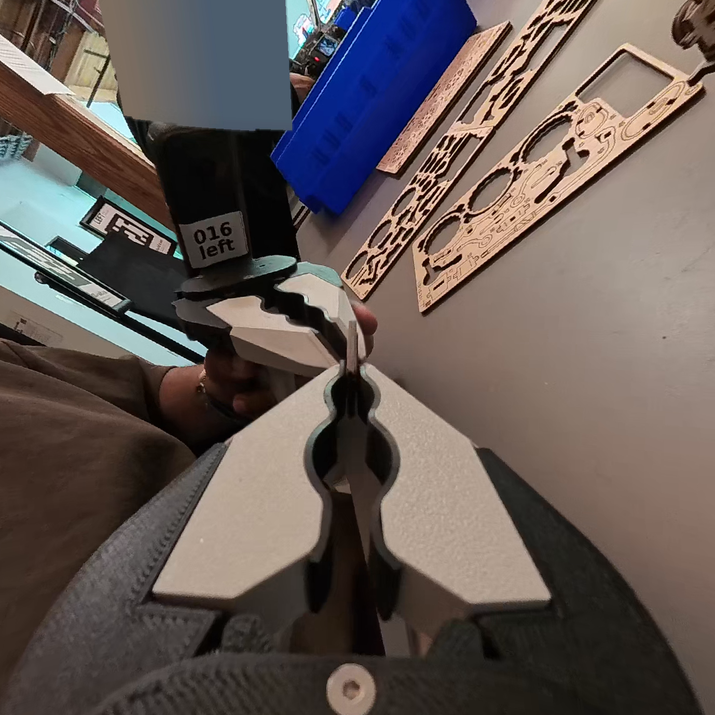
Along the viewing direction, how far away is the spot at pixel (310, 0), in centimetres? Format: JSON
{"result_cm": 215.6}
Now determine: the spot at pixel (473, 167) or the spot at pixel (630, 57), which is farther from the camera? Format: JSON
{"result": "spot at pixel (473, 167)"}
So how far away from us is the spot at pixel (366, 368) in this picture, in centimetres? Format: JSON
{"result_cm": 12.8}
